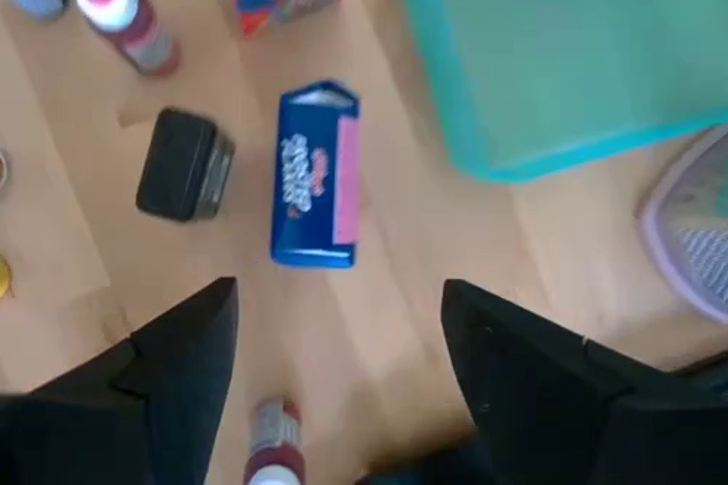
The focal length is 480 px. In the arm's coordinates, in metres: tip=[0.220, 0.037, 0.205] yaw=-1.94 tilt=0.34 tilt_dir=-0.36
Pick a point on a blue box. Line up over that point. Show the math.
Blue box: pixel (313, 231)
Where the gripper would land: (326, 258)
Error right in the picture ~ -0.005 m
Error up in the picture ~ 0.011 m
Picture right, in the arm's axes = (cos(yaw), sin(yaw)) = (cos(-1.94), sin(-1.94)) = (-0.361, -0.933)
Picture up, in the arm's axes = (-sin(yaw), cos(yaw)) = (0.933, -0.361)
Move = error right * picture right + error up * picture up = -0.005 * (-0.361, -0.933) + 0.011 * (0.933, -0.361) = (0.012, 0.001) m
Goal = tip + move = (0.220, 0.037) + (0.012, 0.001) = (0.232, 0.038) m
Length of the move = sqrt(0.012**2 + 0.001**2) = 0.012 m
Lined up before the move (within 0.02 m)? 0.012 < 0.02, so yes
